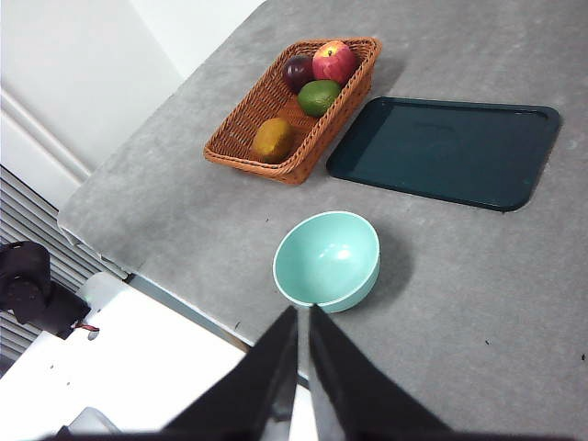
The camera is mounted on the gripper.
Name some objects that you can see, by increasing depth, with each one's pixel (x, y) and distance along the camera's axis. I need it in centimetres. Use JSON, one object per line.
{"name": "mint green bowl", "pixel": [330, 260], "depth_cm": 49.7}
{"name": "black tray", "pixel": [493, 156], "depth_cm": 49.8}
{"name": "red apple", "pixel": [334, 60], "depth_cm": 63.0}
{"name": "brown wicker basket", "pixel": [230, 144], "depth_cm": 67.1}
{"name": "dark purple fruit", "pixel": [297, 72], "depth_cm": 67.2}

